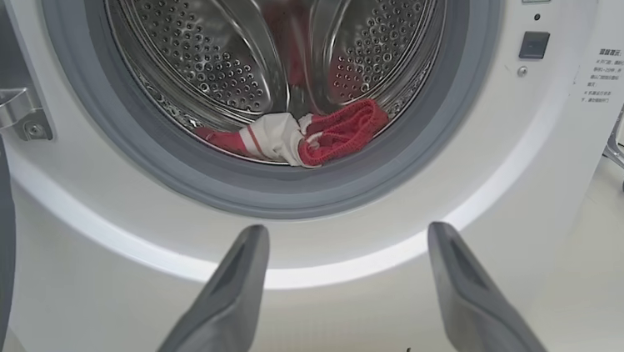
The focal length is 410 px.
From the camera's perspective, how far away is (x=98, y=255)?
37.2 centimetres

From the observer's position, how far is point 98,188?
335mm

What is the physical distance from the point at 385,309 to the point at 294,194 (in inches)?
6.71

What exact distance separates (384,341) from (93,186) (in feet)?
1.107

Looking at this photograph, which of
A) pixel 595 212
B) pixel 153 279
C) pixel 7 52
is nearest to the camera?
pixel 7 52

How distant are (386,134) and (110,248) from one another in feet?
0.860

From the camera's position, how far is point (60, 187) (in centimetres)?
32.9

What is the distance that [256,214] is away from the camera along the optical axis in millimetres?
366

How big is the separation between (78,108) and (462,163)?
0.996 ft

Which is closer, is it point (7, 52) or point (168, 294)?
point (7, 52)

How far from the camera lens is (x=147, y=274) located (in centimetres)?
38.7

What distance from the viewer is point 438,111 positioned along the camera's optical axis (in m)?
0.327

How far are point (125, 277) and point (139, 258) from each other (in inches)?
1.21

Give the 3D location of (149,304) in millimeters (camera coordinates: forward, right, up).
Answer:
(412, -161, -128)

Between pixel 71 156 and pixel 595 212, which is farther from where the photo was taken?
pixel 595 212

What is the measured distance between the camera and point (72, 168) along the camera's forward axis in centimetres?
32.4

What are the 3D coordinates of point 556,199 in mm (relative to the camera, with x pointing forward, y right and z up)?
(355, 224, -22)

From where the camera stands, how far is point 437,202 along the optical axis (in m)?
0.366

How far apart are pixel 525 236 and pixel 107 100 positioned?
38.0cm

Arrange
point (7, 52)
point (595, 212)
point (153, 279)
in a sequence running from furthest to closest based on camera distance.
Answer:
1. point (595, 212)
2. point (153, 279)
3. point (7, 52)

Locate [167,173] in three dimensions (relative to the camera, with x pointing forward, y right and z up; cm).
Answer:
(34.0, -11.6, 0.1)

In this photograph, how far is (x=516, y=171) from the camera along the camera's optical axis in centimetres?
34.1
